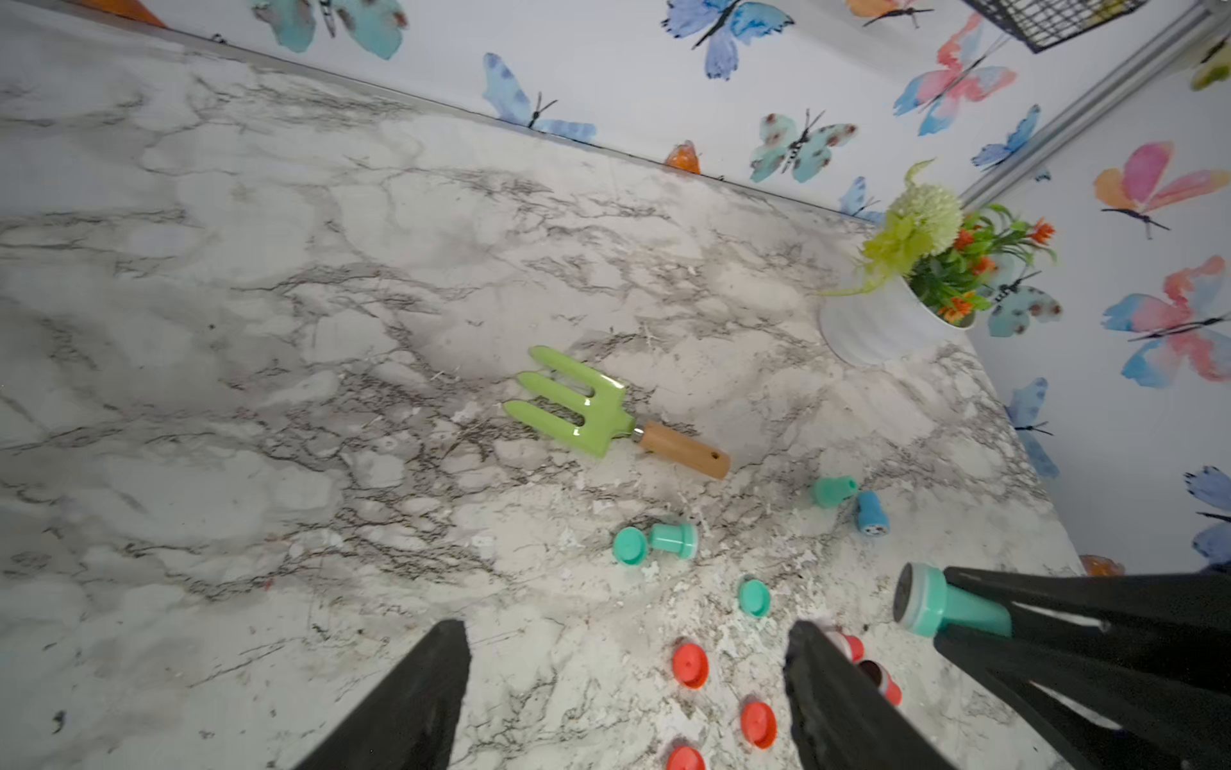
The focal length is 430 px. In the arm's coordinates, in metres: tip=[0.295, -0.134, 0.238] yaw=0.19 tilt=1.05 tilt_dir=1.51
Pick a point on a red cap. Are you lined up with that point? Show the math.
Red cap: at (758, 723)
Going straight down, the gripper lands at: (482, 652)
Error right in the image ≈ 0.204 m
Error up in the image ≈ -0.041 m
Image right, in the arm's axes = (cos(yaw), sin(yaw)) = (cos(0.19), sin(0.19)) = (0.982, 0.189)
Image up, in the arm's axes = (-sin(yaw), cos(yaw)) = (-0.189, 0.982)
Move = error right × image right + error up × image up = 0.204 × (0.982, 0.189) + (-0.041) × (-0.189, 0.982) = (0.208, -0.002) m
Target = tip + move = (0.295, -0.134) + (0.208, -0.002) = (0.503, -0.136) m
Distance to move = √(0.208² + (-0.002)²) = 0.208 m
Lined up (within 0.02 m)? 0.208 ≥ 0.02, so no
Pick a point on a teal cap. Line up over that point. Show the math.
Teal cap: at (754, 591)
Going straight down, the gripper lands at: (482, 652)
Error right in the image ≈ 0.211 m
Error up in the image ≈ 0.042 m
Image right, in the arm's axes = (cos(yaw), sin(yaw)) = (cos(0.19), sin(0.19)) = (0.982, 0.189)
Image up, in the arm's axes = (-sin(yaw), cos(yaw)) = (-0.189, 0.982)
Move = error right × image right + error up × image up = 0.211 × (0.982, 0.189) + 0.042 × (-0.189, 0.982) = (0.199, 0.081) m
Target = tip + move = (0.295, -0.134) + (0.199, 0.081) = (0.494, -0.053) m
Distance to move = √(0.199² + 0.081²) = 0.215 m
Lined up already (within 0.02 m)? 0.215 ≥ 0.02, so no
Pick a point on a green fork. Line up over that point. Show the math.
Green fork: at (609, 423)
Going straight down, the gripper lands at: (482, 652)
Error right in the image ≈ 0.077 m
Error up in the image ≈ 0.156 m
Image right, in the arm's axes = (cos(yaw), sin(yaw)) = (cos(0.19), sin(0.19)) = (0.982, 0.189)
Image up, in the arm's axes = (-sin(yaw), cos(yaw)) = (-0.189, 0.982)
Move = error right × image right + error up × image up = 0.077 × (0.982, 0.189) + 0.156 × (-0.189, 0.982) = (0.046, 0.168) m
Target = tip + move = (0.295, -0.134) + (0.046, 0.168) = (0.341, 0.034) m
Distance to move = √(0.046² + 0.168²) = 0.174 m
Lined up already (within 0.02 m)? 0.174 ≥ 0.02, so no
